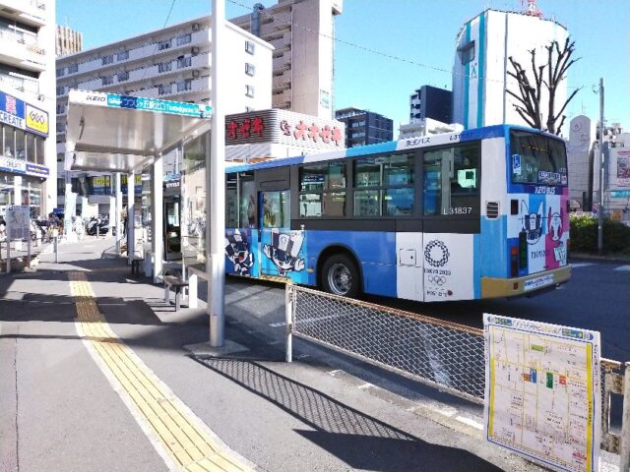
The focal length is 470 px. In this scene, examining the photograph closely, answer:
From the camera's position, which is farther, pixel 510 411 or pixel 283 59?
pixel 283 59

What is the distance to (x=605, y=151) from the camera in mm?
21484

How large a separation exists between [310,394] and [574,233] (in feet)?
58.7

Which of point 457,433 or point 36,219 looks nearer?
point 457,433

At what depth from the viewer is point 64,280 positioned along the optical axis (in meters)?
11.3

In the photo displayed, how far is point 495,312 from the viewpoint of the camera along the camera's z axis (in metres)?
8.00

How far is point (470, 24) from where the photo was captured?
56469 mm

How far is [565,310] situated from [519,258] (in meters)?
2.41

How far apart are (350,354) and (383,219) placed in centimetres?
370

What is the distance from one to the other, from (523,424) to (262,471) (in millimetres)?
1683

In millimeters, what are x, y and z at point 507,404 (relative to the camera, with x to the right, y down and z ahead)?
(1242, 1089, 3031)

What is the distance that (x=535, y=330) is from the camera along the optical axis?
2852mm

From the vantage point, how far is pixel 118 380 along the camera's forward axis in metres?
4.64

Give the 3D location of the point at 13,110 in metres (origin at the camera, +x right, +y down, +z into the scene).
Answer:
(-14.28, -5.94, 22.23)

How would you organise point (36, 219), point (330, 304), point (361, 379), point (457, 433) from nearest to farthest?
1. point (457, 433)
2. point (361, 379)
3. point (330, 304)
4. point (36, 219)

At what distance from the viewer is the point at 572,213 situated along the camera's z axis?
75.6ft

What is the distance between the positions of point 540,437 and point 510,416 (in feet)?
0.69

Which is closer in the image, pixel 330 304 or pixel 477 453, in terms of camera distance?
pixel 477 453

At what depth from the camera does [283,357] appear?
215 inches

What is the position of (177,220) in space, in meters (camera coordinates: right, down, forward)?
(-4.67, -0.52, 15.99)

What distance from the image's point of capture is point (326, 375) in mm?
4887

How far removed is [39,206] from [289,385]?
3589cm

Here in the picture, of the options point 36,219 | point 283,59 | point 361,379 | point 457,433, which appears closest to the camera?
point 457,433
